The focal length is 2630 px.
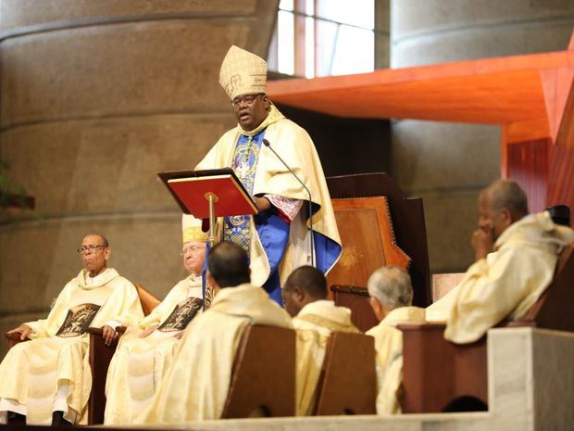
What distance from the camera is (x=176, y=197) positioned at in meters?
13.4

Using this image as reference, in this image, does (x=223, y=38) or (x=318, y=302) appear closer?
(x=318, y=302)

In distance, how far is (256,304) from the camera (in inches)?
417

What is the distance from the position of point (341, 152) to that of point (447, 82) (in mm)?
4719

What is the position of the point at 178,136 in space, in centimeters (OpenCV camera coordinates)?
(-96, -70, 2322)

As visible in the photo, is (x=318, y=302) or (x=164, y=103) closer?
(x=318, y=302)

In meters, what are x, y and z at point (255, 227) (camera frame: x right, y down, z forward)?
(-0.16, 0.06, 13.96)

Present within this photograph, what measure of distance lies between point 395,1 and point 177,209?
242 inches

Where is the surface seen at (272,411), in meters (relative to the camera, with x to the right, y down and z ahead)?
(-0.06, 0.78, 10.48)

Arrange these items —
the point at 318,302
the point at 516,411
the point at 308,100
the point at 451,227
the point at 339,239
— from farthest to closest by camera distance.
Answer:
the point at 451,227, the point at 308,100, the point at 339,239, the point at 318,302, the point at 516,411

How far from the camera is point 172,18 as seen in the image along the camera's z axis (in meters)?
23.4

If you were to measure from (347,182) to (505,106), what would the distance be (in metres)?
7.59

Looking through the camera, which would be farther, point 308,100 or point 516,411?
point 308,100

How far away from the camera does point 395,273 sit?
38.1 feet

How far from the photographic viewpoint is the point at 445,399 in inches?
399

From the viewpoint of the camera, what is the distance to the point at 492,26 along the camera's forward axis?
1055 inches

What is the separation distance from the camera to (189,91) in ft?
76.5

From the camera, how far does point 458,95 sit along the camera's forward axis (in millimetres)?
22660

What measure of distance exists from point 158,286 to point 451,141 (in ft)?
17.2

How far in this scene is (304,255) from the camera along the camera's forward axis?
1398 centimetres

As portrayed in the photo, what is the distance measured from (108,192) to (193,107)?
1.10 metres

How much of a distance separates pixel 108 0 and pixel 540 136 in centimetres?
429

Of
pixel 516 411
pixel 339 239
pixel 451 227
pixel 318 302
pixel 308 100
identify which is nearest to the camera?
pixel 516 411
